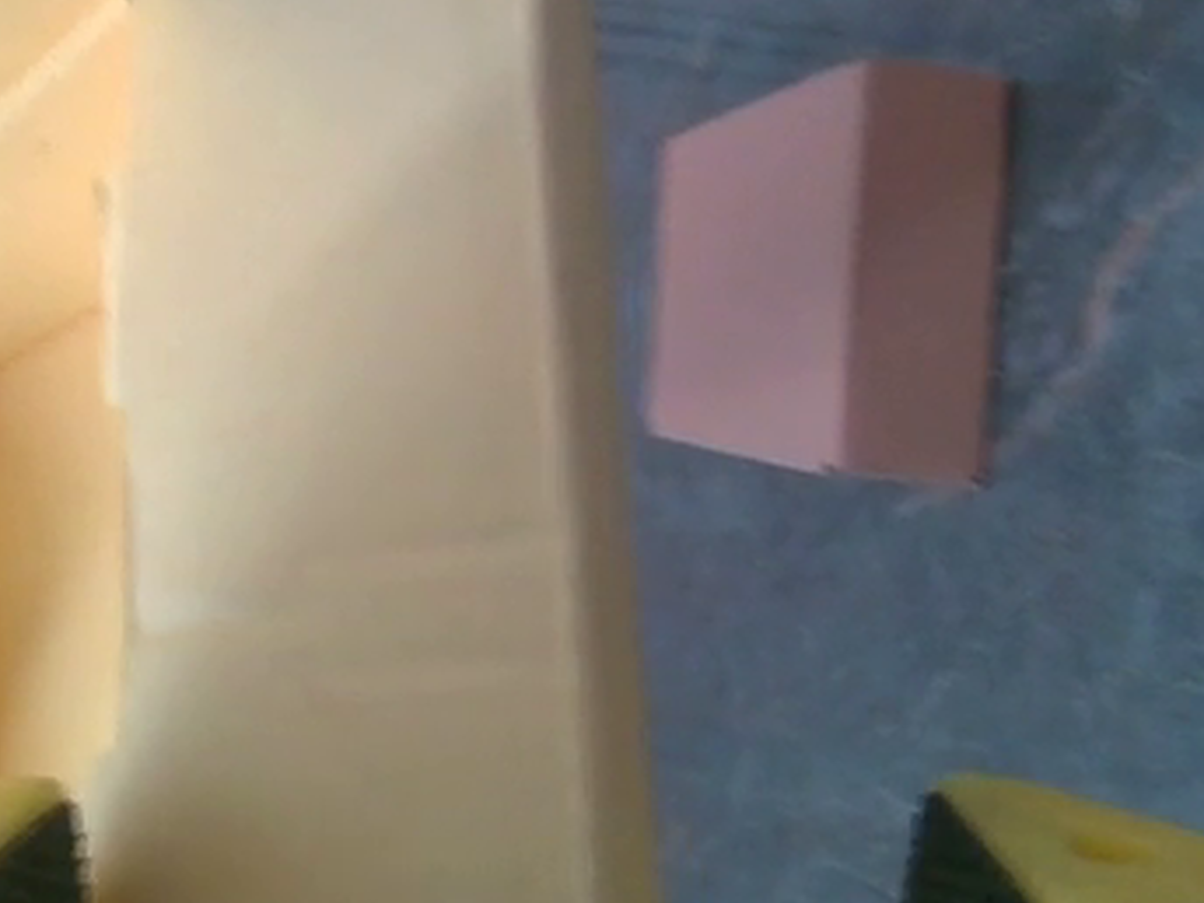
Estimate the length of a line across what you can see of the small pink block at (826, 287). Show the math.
Physical span ≈ 10.1 cm
Endpoints: (814, 470), (842, 65)
Span in the image = √((842 - 814)² + (470 - 65)²) = 406 px
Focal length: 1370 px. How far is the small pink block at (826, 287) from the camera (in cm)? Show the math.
Distance from the camera = focal length · physical span / span in the image = 1370 · 10.1 / 406 = 34.1 cm
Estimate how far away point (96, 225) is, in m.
0.167
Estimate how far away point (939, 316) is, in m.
0.334
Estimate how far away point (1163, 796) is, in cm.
26.7
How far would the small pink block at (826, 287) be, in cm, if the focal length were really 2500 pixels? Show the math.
Distance from the camera = focal length · physical span / span in the image = 2500 · 10.1 / 406 = 62.2 cm
